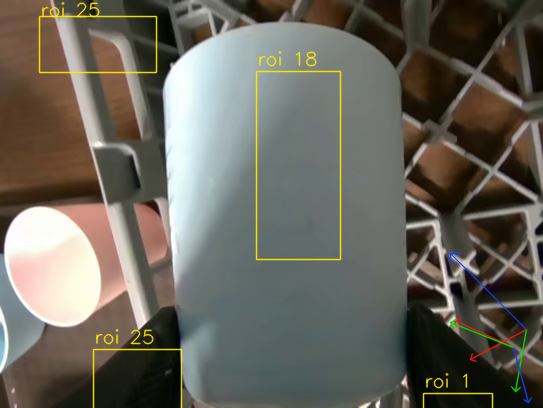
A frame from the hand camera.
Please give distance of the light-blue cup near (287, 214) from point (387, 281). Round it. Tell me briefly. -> approx 3 cm
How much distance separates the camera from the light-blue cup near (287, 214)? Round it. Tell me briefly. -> Close to 8 cm.
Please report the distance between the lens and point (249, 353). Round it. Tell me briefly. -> Maybe 8 cm.
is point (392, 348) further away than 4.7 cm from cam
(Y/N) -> Y.
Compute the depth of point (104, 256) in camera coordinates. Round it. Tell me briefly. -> 23 cm or so.
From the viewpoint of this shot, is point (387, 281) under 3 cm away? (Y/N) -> N.
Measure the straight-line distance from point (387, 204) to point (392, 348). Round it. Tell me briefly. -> Looks like 3 cm.
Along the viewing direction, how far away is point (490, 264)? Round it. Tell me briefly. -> I'd say 21 cm.
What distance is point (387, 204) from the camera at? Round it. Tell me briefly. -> That's 8 cm.
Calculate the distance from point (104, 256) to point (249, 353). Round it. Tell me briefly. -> I get 18 cm.
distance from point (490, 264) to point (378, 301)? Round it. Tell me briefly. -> Somewhere around 17 cm.
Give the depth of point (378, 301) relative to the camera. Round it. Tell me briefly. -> Around 8 cm.
